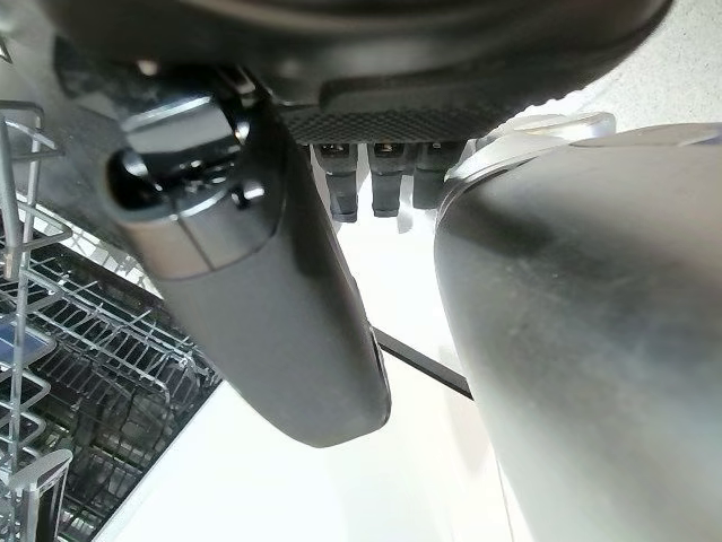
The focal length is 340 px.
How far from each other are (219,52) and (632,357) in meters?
0.081

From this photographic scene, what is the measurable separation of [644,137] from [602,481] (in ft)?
0.272

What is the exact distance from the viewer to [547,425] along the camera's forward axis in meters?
0.070

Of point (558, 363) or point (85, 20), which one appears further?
point (558, 363)

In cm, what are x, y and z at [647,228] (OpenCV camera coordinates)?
(5.4, -0.8, 6.5)

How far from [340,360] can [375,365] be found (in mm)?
19

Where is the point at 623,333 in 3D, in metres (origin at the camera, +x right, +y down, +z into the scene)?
(0.050, 0.012, 0.065)

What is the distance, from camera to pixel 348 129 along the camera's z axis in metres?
0.069

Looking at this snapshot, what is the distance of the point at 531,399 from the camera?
0.073 metres

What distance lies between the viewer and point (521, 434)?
2.97 inches

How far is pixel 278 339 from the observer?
0.061 meters

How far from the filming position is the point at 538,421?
2.80 inches

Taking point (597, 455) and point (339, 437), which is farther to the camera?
point (339, 437)

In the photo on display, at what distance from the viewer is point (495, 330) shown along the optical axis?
0.092m

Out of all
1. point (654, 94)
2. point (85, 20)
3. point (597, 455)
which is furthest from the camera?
point (654, 94)

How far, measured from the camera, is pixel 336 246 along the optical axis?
0.064m

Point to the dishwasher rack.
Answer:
[67, 372]
